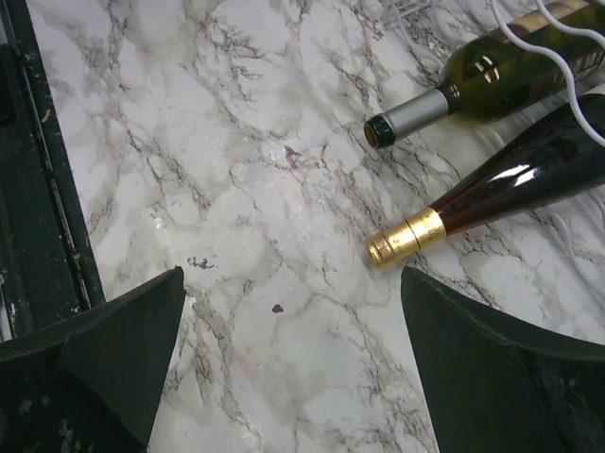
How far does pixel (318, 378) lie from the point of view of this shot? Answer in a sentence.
The distance between the lens and pixel (318, 378) is 30.4 centimetres.
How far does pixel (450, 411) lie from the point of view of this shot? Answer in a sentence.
The distance between the lens and pixel (450, 411) is 9.9 centimetres.
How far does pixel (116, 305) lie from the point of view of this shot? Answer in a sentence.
The distance between the lens and pixel (116, 305) is 10.5 centimetres.
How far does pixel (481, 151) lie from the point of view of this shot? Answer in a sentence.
The distance between the lens and pixel (481, 151) is 35.8 centimetres.
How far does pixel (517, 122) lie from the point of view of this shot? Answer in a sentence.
The distance between the lens and pixel (517, 122) is 35.7 centimetres.
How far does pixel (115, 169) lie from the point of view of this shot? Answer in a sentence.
The distance between the lens and pixel (115, 169) is 36.9 centimetres.
